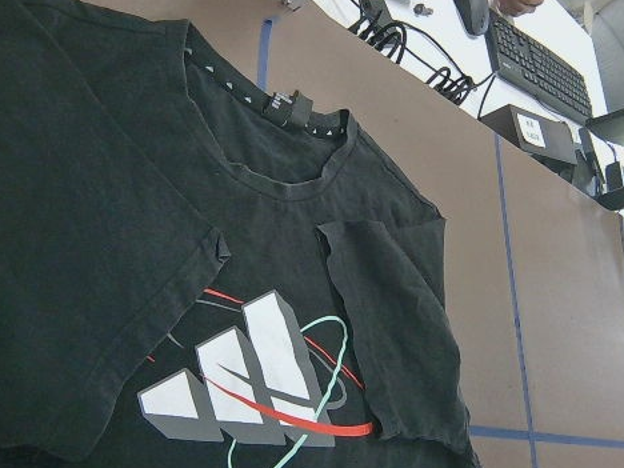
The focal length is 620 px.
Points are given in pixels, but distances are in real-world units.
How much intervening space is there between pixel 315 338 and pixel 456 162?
35.0 centimetres

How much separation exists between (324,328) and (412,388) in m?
0.108

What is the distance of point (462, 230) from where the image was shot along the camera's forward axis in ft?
2.329

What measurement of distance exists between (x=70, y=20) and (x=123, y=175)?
11.0 cm

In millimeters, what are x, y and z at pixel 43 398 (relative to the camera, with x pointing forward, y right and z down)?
(323, -138, 84)

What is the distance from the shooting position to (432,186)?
0.693m

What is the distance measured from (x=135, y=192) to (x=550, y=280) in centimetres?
61.6

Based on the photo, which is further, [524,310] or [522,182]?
[522,182]

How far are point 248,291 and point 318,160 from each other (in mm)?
156

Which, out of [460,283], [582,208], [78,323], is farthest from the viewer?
[582,208]

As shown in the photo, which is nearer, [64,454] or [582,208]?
[64,454]

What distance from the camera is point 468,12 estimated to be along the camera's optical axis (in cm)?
112.1

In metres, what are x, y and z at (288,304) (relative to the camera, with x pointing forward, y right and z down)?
(0.486, -0.018, 0.055)

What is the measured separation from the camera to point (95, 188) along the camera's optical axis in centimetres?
39.9

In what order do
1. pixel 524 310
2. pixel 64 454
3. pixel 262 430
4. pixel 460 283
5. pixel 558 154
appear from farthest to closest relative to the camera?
pixel 558 154, pixel 524 310, pixel 460 283, pixel 262 430, pixel 64 454

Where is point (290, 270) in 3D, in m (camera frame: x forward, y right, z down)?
(0.498, -0.018, 0.029)

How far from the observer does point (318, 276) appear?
518 millimetres

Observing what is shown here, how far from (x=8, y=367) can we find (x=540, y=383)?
0.611m

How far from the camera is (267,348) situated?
18.03 inches

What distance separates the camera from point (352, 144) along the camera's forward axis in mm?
594

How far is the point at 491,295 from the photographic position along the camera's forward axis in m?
0.717

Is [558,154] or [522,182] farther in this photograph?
[558,154]

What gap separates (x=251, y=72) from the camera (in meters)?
0.540
